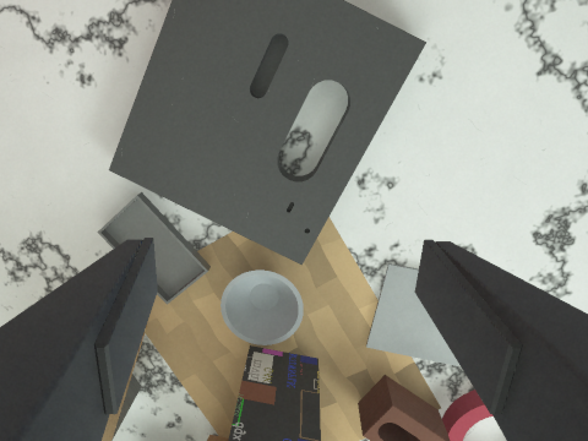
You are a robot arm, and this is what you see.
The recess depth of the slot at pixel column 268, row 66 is 1.7cm.
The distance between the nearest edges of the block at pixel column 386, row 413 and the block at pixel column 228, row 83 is 15.9cm.
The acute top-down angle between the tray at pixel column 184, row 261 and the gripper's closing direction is 48°.
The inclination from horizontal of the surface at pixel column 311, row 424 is 90°.
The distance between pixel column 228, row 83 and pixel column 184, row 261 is 18.4cm.
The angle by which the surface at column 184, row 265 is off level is 0°.
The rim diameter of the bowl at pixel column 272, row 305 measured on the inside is 7.1cm.
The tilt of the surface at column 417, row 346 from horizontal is 0°.
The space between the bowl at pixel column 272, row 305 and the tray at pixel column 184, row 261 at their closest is 2.8cm.
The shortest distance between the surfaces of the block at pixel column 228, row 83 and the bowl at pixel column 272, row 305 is 1.7cm.
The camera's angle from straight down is 17°.
